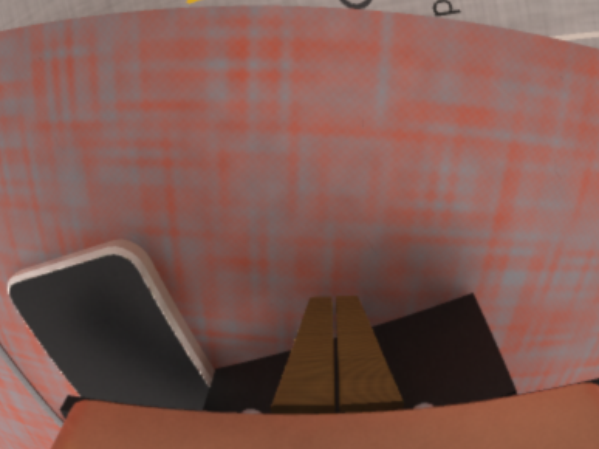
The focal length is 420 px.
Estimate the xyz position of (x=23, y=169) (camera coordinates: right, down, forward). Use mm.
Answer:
(-98, -18, 127)

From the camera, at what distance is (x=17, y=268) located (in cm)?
14.6

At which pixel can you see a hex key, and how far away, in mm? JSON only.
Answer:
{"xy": [6, 359], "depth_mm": 169}

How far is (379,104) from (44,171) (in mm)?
112

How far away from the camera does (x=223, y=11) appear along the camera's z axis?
0.102 meters

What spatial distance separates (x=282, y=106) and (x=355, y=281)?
6.0 cm

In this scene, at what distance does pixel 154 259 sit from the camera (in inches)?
5.41

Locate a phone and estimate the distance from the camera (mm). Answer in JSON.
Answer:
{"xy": [113, 327], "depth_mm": 143}

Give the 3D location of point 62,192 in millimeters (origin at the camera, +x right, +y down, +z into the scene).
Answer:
(-81, -10, 129)

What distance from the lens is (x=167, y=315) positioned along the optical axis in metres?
0.138

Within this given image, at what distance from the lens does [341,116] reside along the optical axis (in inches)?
4.42

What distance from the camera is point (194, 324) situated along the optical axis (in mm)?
148

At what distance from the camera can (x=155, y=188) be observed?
0.413 feet

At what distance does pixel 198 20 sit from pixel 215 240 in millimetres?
67

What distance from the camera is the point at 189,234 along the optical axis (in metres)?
0.132

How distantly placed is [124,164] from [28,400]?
16.4cm
